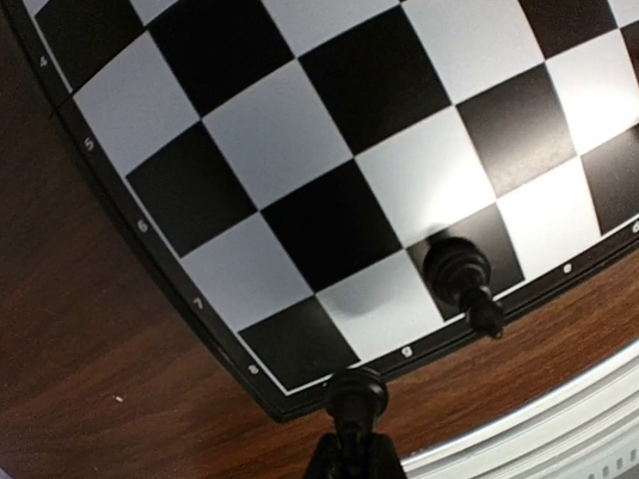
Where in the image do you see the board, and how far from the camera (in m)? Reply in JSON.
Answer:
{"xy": [315, 124], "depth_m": 0.106}

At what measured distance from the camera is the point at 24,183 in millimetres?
133

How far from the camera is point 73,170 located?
0.131 meters

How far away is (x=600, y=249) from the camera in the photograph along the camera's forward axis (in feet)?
0.379

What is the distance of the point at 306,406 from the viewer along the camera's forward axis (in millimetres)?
145

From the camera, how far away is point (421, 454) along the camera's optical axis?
7.00 inches

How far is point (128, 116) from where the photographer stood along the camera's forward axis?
0.107 metres

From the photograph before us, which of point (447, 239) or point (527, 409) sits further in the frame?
point (527, 409)

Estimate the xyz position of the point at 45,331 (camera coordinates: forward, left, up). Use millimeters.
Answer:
(161, 133, -43)

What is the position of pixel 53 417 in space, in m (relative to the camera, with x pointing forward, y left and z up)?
(0.186, 0.158, -0.102)

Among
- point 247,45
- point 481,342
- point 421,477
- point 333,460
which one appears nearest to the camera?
point 333,460

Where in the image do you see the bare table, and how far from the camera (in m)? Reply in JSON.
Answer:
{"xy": [66, 339], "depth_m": 0.161}

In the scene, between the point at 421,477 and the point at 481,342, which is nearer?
the point at 481,342

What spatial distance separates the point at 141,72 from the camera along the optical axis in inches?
4.02

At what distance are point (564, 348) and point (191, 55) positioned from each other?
0.183 m

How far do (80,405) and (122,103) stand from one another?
0.535 feet

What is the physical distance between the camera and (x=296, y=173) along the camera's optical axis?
0.367 ft

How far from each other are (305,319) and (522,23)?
0.370 ft

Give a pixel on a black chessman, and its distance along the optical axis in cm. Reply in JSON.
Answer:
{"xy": [356, 397], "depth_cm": 9.5}

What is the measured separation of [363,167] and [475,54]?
0.045 m
